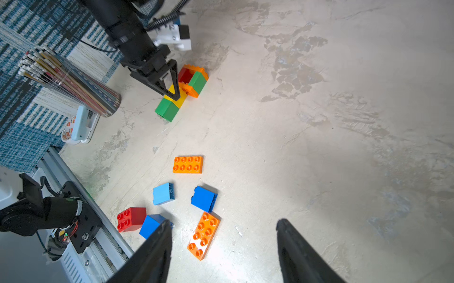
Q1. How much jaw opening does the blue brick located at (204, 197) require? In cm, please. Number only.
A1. 4.2

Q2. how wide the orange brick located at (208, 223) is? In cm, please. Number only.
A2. 3.2

